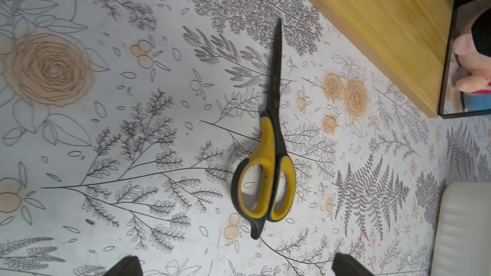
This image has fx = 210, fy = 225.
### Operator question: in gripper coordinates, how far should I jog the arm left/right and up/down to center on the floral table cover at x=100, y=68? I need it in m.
left 0.082 m, up 0.070 m

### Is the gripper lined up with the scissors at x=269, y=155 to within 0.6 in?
nope

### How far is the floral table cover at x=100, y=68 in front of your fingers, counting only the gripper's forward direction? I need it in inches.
roughly 2.9 in

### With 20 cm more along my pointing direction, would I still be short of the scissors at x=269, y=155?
nope

